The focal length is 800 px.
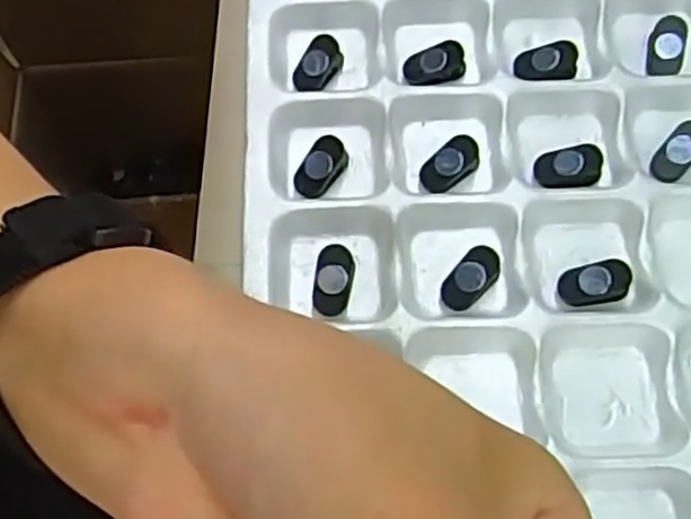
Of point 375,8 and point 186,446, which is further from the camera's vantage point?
point 375,8

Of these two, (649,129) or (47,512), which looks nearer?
(649,129)

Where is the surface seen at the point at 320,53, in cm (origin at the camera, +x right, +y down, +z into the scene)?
(-0.9, -7.7, 29.9)

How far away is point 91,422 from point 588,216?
0.19 meters

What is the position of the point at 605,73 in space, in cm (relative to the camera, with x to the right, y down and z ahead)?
(9.5, -6.8, 29.4)

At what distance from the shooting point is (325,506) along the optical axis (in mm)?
120

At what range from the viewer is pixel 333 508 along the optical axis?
12.0 cm

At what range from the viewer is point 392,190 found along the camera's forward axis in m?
0.27

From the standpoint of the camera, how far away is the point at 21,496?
365mm

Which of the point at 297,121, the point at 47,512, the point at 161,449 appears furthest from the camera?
the point at 47,512

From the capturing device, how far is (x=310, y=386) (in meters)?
0.13

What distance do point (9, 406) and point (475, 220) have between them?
163 mm

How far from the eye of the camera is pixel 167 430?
141 mm

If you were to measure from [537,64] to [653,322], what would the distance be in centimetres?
10.6

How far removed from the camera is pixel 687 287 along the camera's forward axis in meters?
0.27

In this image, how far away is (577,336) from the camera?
258mm

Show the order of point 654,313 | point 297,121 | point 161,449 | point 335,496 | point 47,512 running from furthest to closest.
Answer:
point 47,512
point 297,121
point 654,313
point 161,449
point 335,496

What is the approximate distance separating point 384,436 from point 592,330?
0.15 m

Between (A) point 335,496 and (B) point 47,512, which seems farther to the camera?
(B) point 47,512

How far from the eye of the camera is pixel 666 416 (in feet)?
0.81

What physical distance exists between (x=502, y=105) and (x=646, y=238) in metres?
0.07

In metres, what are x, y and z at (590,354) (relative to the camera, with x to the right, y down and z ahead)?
(0.079, 0.031, 0.261)

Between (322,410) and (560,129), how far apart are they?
20.3 centimetres
